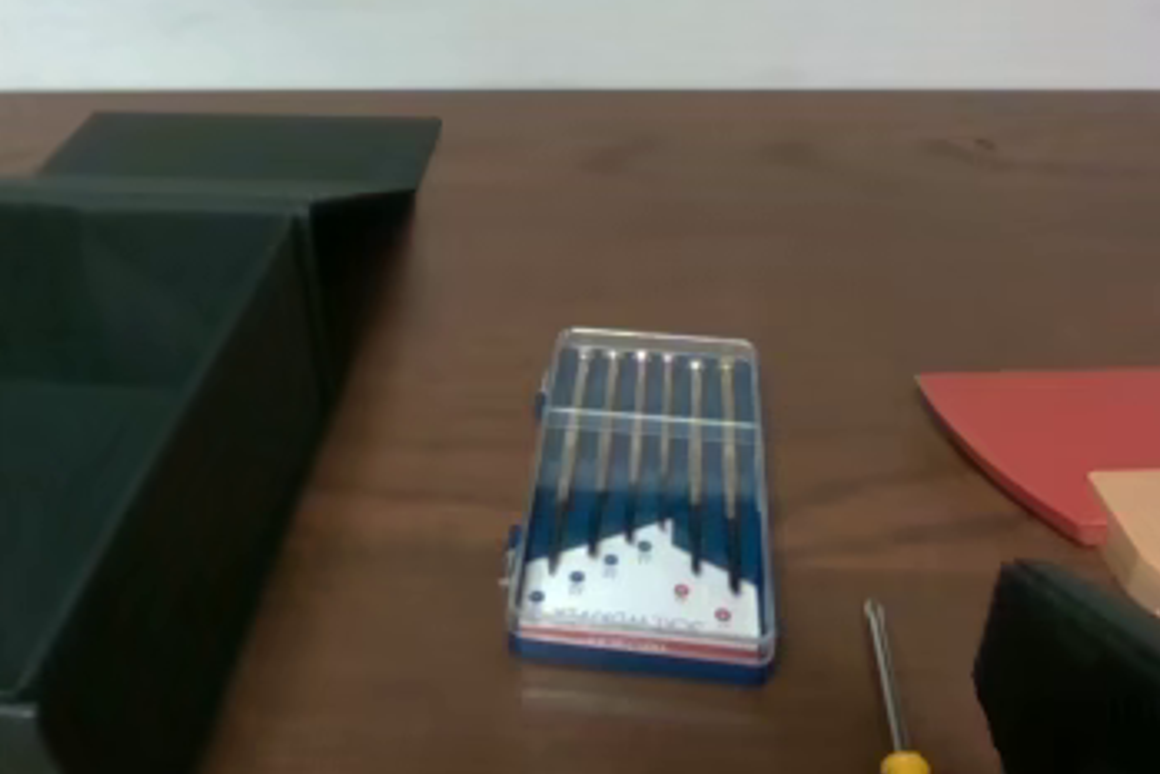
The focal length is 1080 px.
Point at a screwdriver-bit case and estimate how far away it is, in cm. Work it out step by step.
Location: (643, 539)
Edge pixels: (533, 494), (765, 513)
Size in the image = √((765 - 533)² + (513 - 494)²) = 233 px
Physical size ≈ 6.9 cm
Distance = focal length · physical size / size in the image = 1080 · 6.9 / 233 = 32.0 cm
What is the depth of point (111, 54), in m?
0.610
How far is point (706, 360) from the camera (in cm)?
37.6
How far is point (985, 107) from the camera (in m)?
0.566
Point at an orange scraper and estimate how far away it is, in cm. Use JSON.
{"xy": [1121, 446], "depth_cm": 32.8}
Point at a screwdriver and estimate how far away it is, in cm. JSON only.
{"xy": [909, 769], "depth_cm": 24.5}
